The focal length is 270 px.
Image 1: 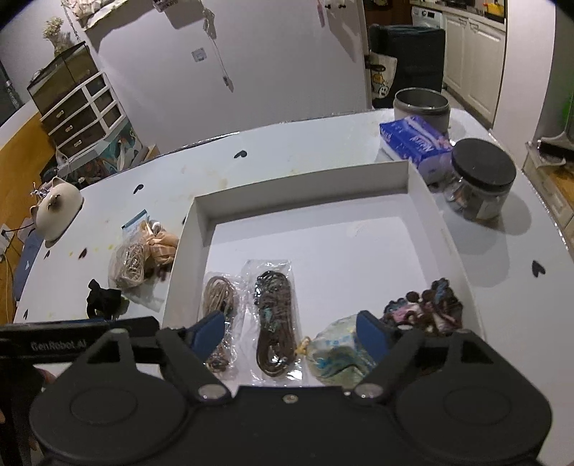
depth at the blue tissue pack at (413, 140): 34 centimeters
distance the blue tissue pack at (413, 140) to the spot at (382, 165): 7 centimeters
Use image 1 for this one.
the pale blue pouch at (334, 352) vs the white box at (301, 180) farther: the white box
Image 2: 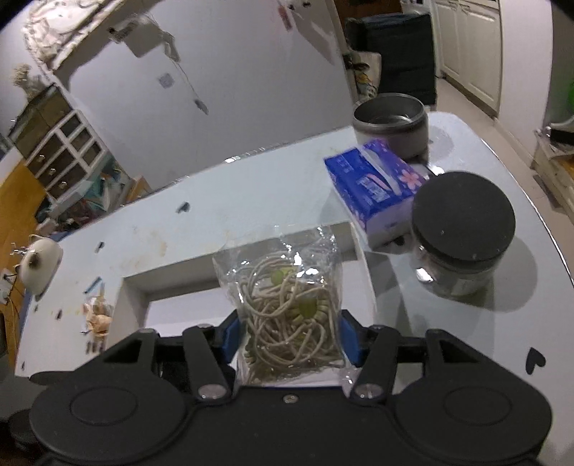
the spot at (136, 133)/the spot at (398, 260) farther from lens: the spot at (136, 133)
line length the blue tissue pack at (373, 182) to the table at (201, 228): 27 centimeters
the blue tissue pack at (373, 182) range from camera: 26 centimeters
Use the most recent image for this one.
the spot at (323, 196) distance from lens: 36 centimeters
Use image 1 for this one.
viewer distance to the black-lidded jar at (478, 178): 26 centimeters
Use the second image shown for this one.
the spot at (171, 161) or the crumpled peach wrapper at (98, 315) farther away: the spot at (171, 161)
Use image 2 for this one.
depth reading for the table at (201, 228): 40 centimeters
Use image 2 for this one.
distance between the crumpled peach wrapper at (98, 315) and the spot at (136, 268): 11 centimeters
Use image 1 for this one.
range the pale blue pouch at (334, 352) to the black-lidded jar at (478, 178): 26 centimeters
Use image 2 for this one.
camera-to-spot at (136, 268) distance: 41 centimeters
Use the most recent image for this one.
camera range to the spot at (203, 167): 119 centimeters
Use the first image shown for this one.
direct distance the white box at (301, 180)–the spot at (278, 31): 88 centimeters
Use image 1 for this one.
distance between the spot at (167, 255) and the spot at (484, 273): 44 centimeters
